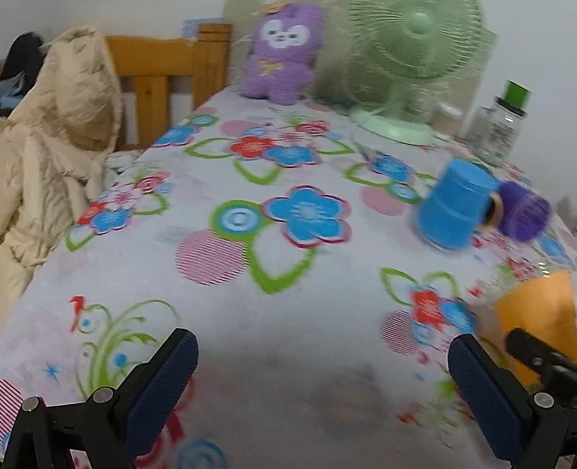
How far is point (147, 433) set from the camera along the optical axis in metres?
0.066

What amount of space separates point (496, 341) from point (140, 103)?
0.820 m

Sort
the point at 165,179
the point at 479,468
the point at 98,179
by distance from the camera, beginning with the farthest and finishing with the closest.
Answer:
the point at 98,179
the point at 165,179
the point at 479,468

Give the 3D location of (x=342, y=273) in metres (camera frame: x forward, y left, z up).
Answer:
(0.239, -0.043, -0.032)

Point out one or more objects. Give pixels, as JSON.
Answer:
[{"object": "beige padded coat", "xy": [38, 176]}]

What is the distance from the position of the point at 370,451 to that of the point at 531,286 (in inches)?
5.92

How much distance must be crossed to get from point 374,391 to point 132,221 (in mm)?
241

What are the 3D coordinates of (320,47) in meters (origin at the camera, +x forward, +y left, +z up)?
(0.512, -0.053, 0.370)

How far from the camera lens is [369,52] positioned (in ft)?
1.305

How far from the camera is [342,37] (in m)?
0.534

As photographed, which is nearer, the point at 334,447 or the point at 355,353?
the point at 334,447

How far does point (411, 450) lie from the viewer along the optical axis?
13.3 centimetres

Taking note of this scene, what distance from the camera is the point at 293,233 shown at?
10.54 inches

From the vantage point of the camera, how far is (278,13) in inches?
18.96

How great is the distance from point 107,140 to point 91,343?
649mm

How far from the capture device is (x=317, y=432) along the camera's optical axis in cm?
14.2

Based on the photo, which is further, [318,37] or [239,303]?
[318,37]

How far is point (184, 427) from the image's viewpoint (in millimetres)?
135
